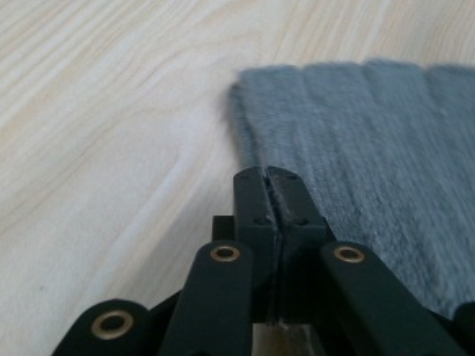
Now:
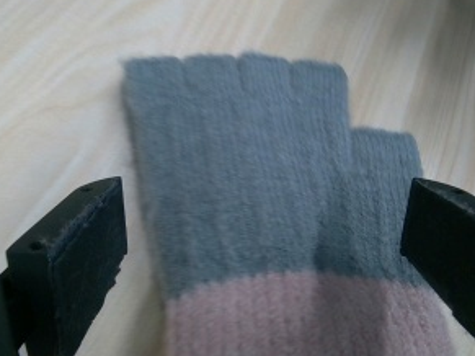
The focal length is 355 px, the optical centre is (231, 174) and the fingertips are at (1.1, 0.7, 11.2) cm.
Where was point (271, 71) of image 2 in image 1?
[404, 78]
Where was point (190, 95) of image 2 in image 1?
[316, 109]
